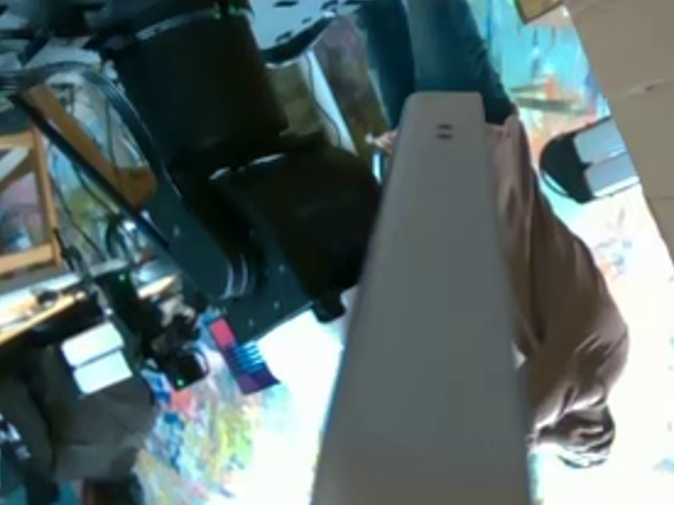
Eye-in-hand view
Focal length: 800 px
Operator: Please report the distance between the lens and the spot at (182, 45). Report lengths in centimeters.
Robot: About 35.2cm
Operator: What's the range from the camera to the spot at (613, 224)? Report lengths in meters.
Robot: About 2.278m
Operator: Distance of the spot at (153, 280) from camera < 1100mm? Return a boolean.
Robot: False
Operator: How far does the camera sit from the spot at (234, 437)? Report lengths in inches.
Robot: About 138.8in
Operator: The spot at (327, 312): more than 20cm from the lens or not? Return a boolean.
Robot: True
